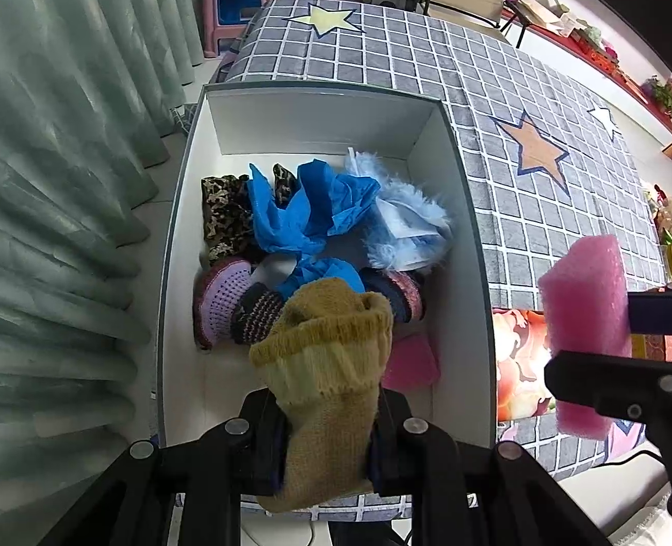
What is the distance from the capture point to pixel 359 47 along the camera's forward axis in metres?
0.38

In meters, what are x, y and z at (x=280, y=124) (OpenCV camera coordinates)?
(-0.049, -0.137, 0.265)

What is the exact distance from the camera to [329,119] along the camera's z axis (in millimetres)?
264

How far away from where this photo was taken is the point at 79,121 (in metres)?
0.44

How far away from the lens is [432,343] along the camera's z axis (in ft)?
0.83

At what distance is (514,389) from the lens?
203 mm

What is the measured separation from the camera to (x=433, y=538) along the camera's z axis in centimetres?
4.1

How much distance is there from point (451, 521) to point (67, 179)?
73.3 cm

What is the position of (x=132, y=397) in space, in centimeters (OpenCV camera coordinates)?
(-55.6, 33.6, 68.9)

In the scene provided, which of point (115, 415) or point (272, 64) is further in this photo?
point (115, 415)

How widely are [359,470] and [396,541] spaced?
0.45m

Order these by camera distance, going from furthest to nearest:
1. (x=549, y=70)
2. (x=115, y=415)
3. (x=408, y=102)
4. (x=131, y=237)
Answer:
(x=131, y=237) > (x=115, y=415) > (x=549, y=70) > (x=408, y=102)

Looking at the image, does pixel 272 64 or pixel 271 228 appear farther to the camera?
pixel 272 64

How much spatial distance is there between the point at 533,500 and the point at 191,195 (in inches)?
9.58

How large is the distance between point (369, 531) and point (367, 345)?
500 millimetres

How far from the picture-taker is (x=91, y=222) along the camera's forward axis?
588mm

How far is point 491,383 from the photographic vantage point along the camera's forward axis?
174 millimetres

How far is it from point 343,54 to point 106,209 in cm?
63.1

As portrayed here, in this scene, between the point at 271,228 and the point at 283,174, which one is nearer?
the point at 271,228

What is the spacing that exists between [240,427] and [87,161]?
733 millimetres

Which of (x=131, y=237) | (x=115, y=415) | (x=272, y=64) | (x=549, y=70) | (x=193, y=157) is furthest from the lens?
(x=131, y=237)

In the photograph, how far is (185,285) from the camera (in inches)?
7.82

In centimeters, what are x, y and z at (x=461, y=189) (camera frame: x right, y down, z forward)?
(9.2, -6.2, 21.5)
